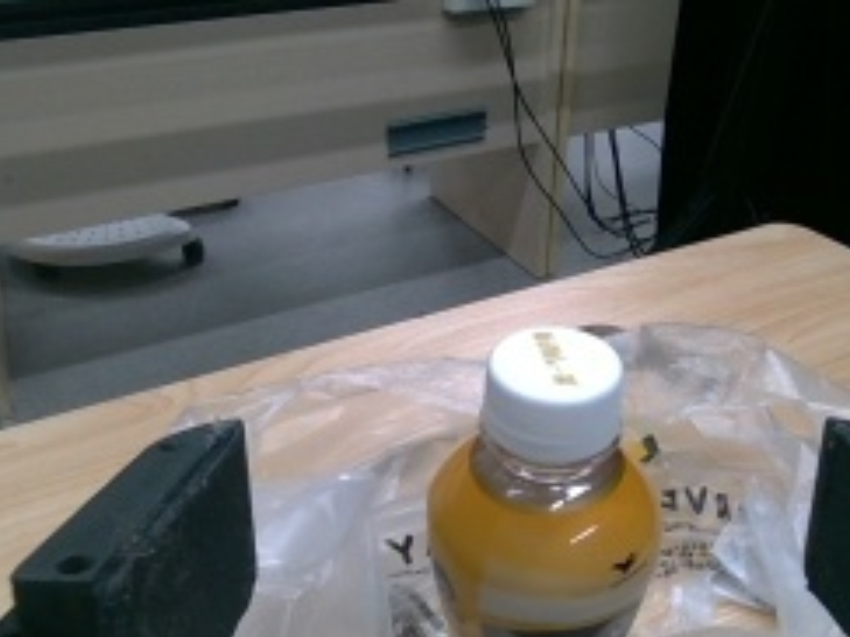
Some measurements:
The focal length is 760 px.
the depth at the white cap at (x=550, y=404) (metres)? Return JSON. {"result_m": 0.155}
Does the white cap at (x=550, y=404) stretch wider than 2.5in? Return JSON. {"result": false}
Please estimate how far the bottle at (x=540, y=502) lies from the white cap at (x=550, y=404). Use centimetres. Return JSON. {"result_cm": 2.5}
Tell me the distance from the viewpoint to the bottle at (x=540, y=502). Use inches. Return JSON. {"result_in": 6.6}
